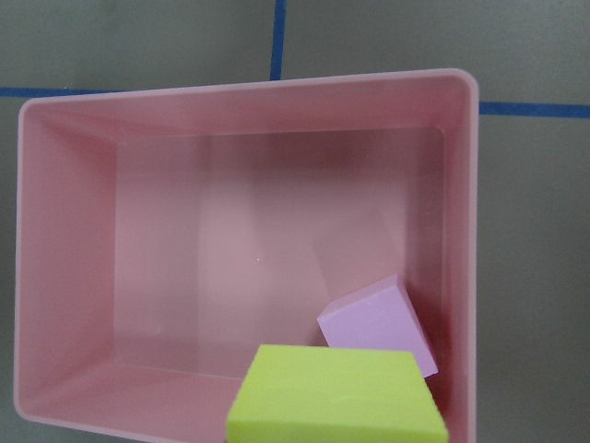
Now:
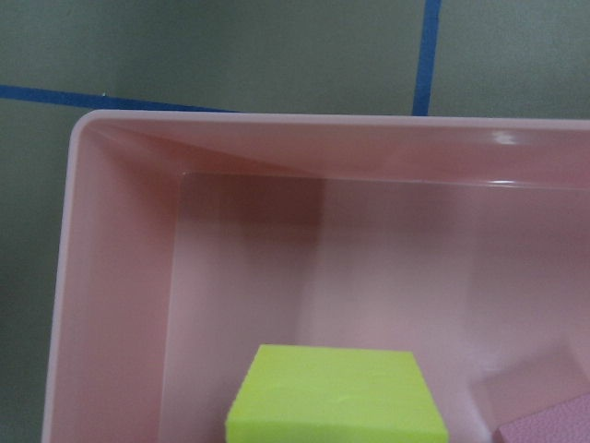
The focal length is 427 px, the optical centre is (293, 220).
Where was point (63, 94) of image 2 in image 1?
[39, 90]
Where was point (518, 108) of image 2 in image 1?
[344, 64]
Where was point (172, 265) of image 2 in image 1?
[119, 204]
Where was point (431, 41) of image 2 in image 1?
[281, 20]
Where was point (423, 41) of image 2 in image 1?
[275, 21]
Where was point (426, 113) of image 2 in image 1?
[279, 76]
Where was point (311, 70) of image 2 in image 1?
[200, 53]
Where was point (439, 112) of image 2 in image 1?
[289, 73]
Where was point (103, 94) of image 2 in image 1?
[65, 87]
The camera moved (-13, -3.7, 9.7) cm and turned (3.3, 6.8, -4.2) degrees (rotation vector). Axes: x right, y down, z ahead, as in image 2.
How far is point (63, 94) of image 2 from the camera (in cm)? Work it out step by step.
Same point in image 1: (39, 90)
Lens distortion: small
With the camera's turn undone = (39, 90) rotated by (-3.3, -6.8, 4.2) degrees = (-19, 86)
Shift in x = -19 - 63 = -82 px
Pixels from centre = -19 - 293 = -312 px
Depth = (focal length · move right - pixels from centre · move ahead) / shift = (427 · (-13) - (-312) · 9.7) / (-82) = (-5551 - (-3026.4)) / (-82) = -2524.6 / (-82) = 30.8 cm
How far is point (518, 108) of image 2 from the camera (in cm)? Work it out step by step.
Same point in image 1: (344, 64)
Lens distortion: small
With the camera's turn undone = (344, 64) rotated by (-3.3, -6.8, 4.2) degrees = (303, 95)
Shift in x = 303 - 518 = -215 px
Pixels from centre = 303 - 293 = 10 px
Depth = (focal length · move right - pixels from centre · move ahead) / shift = (427 · (-13) - 10 · 9.7) / (-215) = (-5551 - 97) / (-215) = -5648 / (-215) = 26.3 cm
